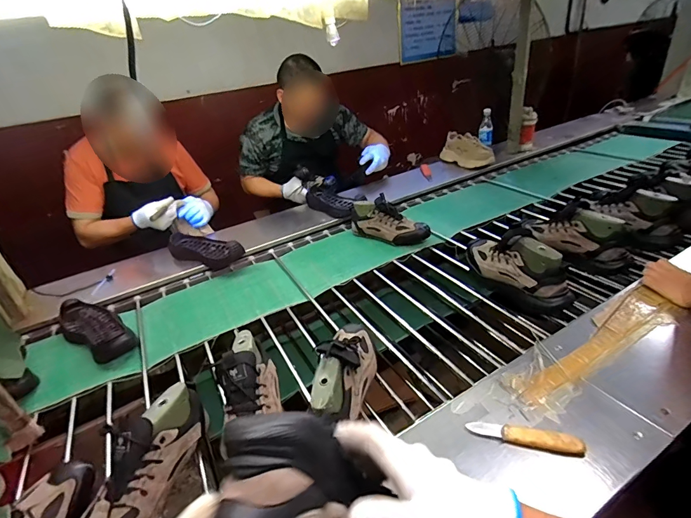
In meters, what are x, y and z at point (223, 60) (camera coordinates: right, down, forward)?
(-0.721, -1.177, 2.257)

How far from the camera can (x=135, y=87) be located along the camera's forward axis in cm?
130.5

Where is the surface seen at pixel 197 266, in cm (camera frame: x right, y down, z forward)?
(-47.9, 2.4, 123.6)

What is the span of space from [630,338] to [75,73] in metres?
1.950

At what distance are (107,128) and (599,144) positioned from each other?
2.234m

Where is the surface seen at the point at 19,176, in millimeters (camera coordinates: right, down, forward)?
(-1227, -312, 1445)

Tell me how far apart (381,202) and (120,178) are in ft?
3.214

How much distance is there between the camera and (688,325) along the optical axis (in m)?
0.728

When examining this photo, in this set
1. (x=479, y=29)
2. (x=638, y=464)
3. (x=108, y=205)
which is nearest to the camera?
(x=638, y=464)

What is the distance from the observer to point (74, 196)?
134.8 centimetres

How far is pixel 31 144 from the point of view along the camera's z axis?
1.476 metres

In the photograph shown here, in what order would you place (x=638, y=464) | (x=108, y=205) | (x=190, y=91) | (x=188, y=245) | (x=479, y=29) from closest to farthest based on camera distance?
(x=638, y=464), (x=188, y=245), (x=108, y=205), (x=479, y=29), (x=190, y=91)

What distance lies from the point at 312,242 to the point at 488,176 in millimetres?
881

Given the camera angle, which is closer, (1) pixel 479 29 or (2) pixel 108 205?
(2) pixel 108 205

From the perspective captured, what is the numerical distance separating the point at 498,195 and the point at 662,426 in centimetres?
111.3

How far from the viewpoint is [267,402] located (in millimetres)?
661

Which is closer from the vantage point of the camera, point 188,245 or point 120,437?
point 120,437

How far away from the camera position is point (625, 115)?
85.23 inches

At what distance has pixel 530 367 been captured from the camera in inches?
27.17

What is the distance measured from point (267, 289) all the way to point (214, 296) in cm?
15.1

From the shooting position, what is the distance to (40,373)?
88.3 centimetres

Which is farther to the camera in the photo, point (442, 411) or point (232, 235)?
point (232, 235)

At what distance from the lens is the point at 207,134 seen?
2.397 m
